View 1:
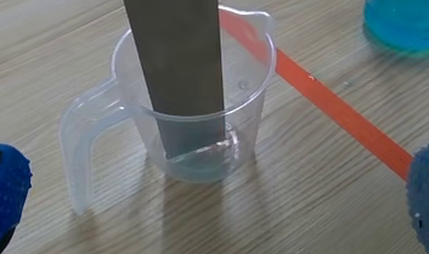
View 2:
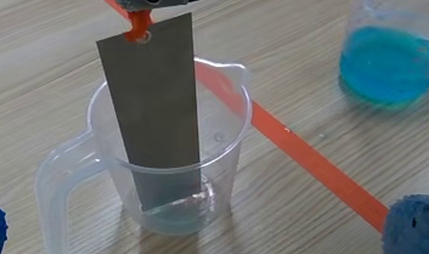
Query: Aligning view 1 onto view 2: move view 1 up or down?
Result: down
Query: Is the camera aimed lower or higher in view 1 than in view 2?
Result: lower
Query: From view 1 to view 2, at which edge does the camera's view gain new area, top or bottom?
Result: top
